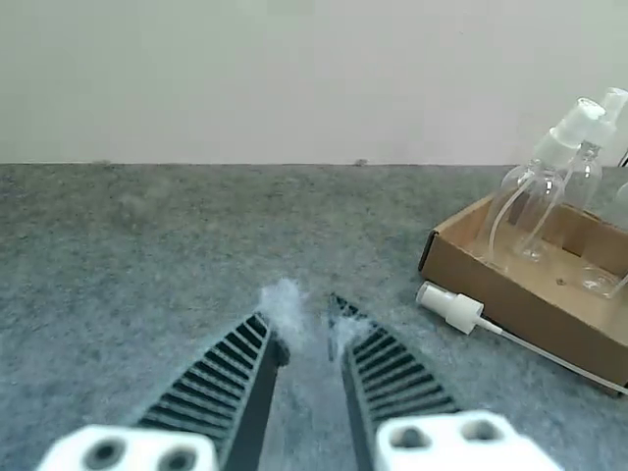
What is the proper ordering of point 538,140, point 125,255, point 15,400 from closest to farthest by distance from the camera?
point 15,400 < point 125,255 < point 538,140

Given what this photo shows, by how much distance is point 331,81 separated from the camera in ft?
1.417

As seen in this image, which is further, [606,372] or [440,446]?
[606,372]

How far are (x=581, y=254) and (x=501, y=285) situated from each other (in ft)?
0.490

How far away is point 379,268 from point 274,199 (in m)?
0.122

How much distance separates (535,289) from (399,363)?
289 mm

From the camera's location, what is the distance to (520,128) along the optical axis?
1.720 ft

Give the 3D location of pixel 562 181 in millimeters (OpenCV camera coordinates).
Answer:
(167, -36, 298)

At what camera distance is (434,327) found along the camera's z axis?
297mm

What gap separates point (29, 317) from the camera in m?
0.259

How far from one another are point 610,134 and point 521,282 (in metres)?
0.124

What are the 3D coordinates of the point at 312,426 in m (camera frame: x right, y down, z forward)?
(0.000, 0.097, 0.226)

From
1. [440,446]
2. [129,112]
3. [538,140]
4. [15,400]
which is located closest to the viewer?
[440,446]

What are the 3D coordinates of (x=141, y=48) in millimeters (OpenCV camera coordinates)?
(-143, -156, 373)

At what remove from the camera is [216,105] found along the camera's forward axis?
1.364 ft

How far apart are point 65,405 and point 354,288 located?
0.187 m

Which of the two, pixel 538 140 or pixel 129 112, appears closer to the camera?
pixel 129 112

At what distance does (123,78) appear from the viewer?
382mm

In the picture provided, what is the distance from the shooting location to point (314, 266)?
0.334 m

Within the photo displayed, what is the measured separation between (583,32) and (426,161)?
0.681ft

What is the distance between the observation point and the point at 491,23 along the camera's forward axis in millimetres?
440

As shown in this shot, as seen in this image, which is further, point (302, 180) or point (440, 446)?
point (302, 180)

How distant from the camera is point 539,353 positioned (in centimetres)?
28.9
